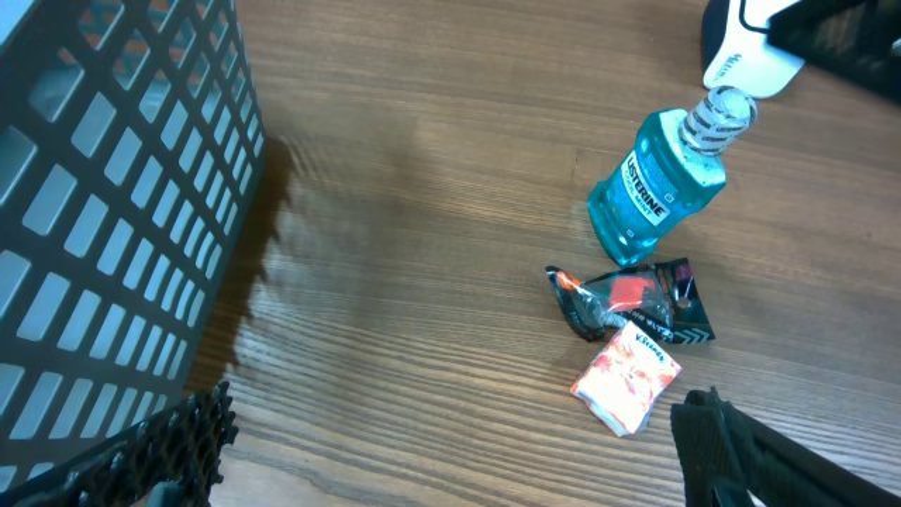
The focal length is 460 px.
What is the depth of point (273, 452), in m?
0.337
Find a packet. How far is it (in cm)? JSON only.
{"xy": [645, 295], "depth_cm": 38.1}
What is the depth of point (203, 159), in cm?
28.4
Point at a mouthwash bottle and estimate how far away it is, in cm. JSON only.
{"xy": [668, 178], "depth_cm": 31.6}
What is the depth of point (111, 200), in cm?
20.6
